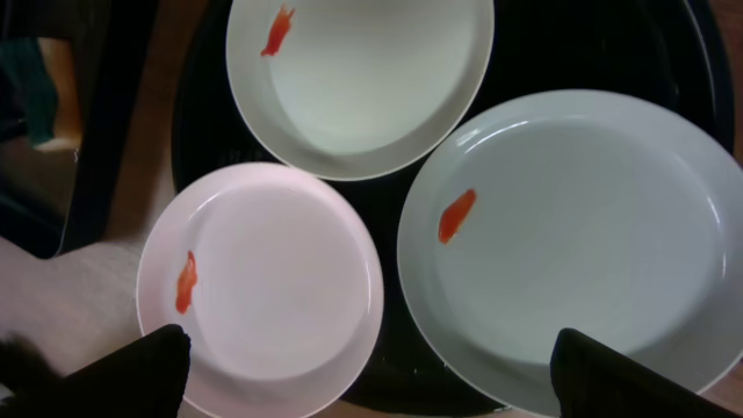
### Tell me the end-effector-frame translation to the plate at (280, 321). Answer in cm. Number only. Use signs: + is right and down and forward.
[-7.0, 13.2, 15.9]

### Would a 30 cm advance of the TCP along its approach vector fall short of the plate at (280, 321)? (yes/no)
No.

